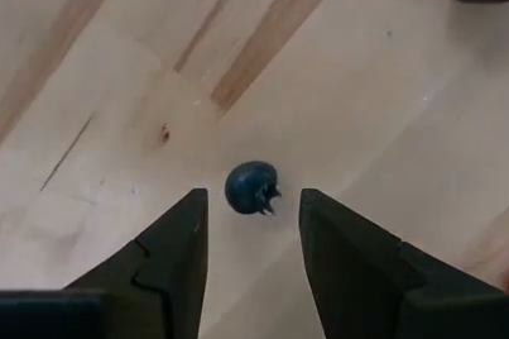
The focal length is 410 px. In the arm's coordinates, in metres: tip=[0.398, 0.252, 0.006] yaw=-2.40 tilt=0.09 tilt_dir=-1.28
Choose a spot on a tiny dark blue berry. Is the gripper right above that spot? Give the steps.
Tiny dark blue berry: pixel (251, 186)
Going straight down, the gripper lands at: (260, 204)
Offset right in the picture ≈ -0.002 m
Offset up in the picture ≈ 0.005 m
Picture right, in the arm's axes = (cos(yaw), sin(yaw)) = (cos(-2.40), sin(-2.40)) = (-0.737, -0.675)
Picture up, in the arm's axes = (-sin(yaw), cos(yaw)) = (0.675, -0.737)
Move = offset right × picture right + offset up × picture up = -0.002 × (-0.737, -0.675) + 0.005 × (0.675, -0.737) = (0.005, -0.002) m
Goal = tip + move = (0.398, 0.252) + (0.005, -0.002) = (0.403, 0.250) m
Distance to move = √(0.005² + (-0.002)²) = 0.005 m
Lined up (within 0.02 m)? 0.005 < 0.02, so yes
